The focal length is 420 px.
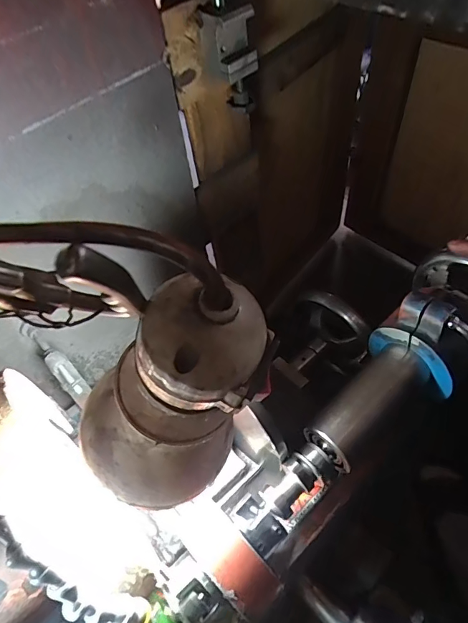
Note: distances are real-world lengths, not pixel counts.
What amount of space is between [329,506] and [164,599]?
5.83 inches

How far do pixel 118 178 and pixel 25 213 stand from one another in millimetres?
110

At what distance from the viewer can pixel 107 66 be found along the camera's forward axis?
42.5cm

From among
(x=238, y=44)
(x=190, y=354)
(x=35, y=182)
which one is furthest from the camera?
(x=238, y=44)

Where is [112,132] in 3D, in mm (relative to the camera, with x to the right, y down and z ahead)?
(-131, -193, 463)

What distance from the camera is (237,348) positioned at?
10.1cm

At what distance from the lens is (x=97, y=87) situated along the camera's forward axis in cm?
42.9

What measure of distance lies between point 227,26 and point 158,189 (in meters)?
0.197

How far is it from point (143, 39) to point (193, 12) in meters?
0.079

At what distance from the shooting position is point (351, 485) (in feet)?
1.130

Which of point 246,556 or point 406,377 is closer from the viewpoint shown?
point 246,556

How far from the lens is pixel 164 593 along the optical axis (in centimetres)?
26.8

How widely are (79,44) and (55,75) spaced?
3.6 cm

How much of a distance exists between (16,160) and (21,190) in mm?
30

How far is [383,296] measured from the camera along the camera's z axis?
4.642 feet

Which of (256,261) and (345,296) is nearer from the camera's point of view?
(256,261)

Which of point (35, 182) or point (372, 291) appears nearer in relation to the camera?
point (35, 182)

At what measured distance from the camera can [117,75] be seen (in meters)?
0.436

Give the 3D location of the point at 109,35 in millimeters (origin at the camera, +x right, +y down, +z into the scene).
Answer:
(-119, -263, 411)

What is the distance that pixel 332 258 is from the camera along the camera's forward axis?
1.404 meters

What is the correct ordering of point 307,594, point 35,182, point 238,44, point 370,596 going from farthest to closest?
1. point 370,596
2. point 238,44
3. point 35,182
4. point 307,594

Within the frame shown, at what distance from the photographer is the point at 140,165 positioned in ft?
1.659

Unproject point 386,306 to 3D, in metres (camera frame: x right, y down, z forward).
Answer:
(0.524, -0.015, 1.423)
